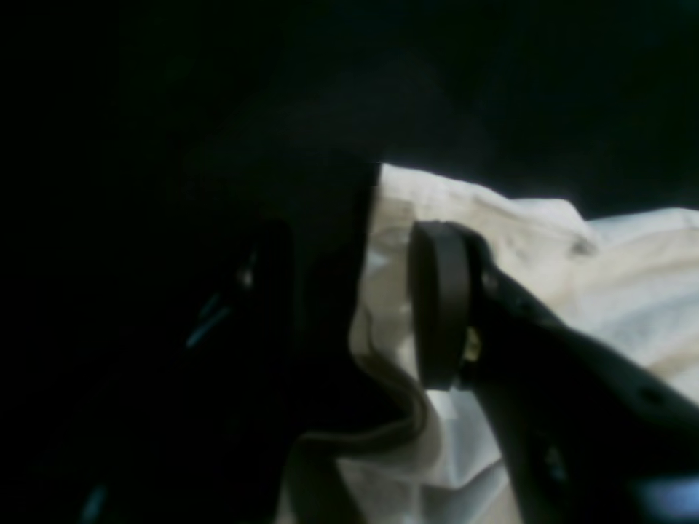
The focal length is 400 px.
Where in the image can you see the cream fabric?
(651,290)

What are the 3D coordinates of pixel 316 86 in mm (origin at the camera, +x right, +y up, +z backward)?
(-10, 55, -125)

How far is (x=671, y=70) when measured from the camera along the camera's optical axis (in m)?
0.155

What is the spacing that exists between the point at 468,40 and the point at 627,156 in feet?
0.249

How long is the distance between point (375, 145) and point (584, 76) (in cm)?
8.9

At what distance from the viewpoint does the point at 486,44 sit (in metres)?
0.138

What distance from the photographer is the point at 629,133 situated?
149mm

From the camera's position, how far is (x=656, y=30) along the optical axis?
0.507ft

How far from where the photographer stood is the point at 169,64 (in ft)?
0.382

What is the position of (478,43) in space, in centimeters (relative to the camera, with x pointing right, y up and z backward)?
(4.5, 7.7, -13.8)

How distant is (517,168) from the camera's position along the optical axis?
13.9cm

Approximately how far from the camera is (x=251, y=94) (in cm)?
12.1

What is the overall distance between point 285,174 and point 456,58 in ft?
0.239

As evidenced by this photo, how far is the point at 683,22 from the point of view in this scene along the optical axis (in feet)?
0.517

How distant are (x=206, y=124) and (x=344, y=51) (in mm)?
50
